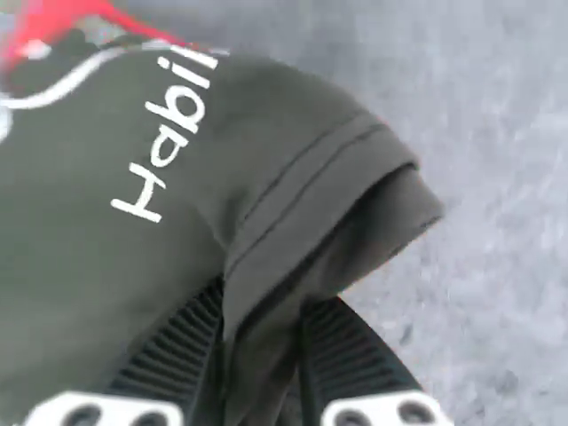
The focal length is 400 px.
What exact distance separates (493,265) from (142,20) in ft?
0.711

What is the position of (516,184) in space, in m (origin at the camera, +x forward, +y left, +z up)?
(0.216, -0.121, 0.016)

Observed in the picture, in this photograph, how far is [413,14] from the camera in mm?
210

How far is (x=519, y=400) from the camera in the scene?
215mm

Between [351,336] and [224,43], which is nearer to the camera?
[351,336]

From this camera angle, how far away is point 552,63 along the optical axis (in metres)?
0.219

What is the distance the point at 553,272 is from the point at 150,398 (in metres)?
0.219

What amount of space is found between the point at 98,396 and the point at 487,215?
201 millimetres

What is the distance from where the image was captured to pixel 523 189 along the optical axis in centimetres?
21.7

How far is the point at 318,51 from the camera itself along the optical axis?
20.4 cm

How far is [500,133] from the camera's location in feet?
0.705

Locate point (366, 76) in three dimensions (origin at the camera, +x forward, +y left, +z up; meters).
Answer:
(0.207, -0.038, 0.071)

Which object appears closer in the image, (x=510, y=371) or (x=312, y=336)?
(x=312, y=336)

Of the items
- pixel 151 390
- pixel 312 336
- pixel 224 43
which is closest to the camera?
pixel 151 390

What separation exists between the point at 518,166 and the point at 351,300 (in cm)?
11.6

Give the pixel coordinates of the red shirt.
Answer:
[54, 23]

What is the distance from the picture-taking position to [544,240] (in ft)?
0.713

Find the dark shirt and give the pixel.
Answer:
[106,265]

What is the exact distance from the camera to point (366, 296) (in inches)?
8.10
